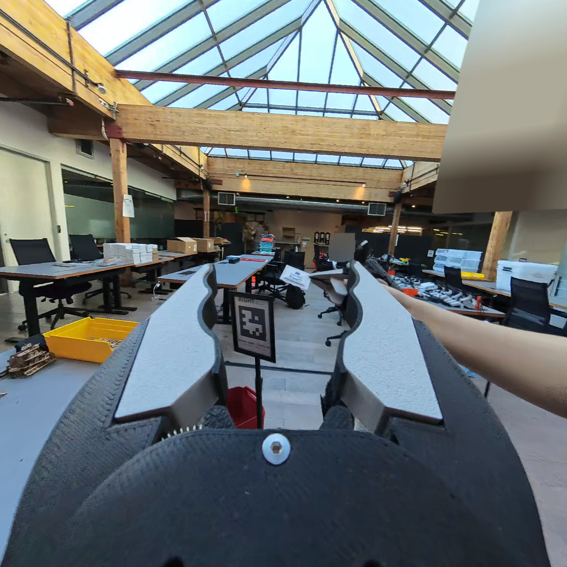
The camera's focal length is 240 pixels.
**Is pixel x=395, y=485 at less than 66 millimeters from the camera?**
yes

**Which sits closer to the camera, pixel x=190, y=565 or pixel x=493, y=287, in this frame?**
pixel x=190, y=565

**Report the depth value at pixel x=336, y=302. [mm] Number only.**
459

**Please determine whether pixel x=347, y=390 is closer to the camera than pixel x=168, y=143.**
yes

**How far away does pixel x=25, y=276 sit from the point where this was shot, in mm? Number only.**
2281

